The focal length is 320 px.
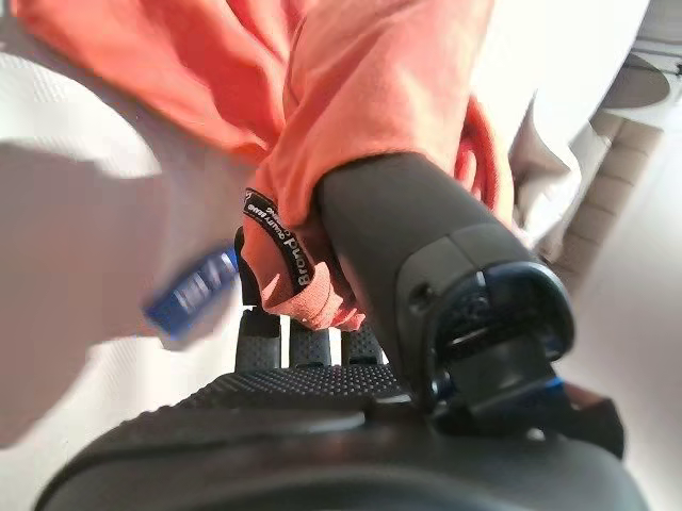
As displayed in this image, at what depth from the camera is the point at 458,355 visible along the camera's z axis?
0.179 feet

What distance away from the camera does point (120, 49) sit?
172 millimetres

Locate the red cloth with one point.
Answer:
[352, 118]

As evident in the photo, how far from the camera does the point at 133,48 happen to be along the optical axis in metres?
0.175

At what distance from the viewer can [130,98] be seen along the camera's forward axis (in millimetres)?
187

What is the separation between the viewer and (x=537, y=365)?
0.052 metres

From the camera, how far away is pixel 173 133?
212 millimetres

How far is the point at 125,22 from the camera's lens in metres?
0.168

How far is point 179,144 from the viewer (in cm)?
21.7
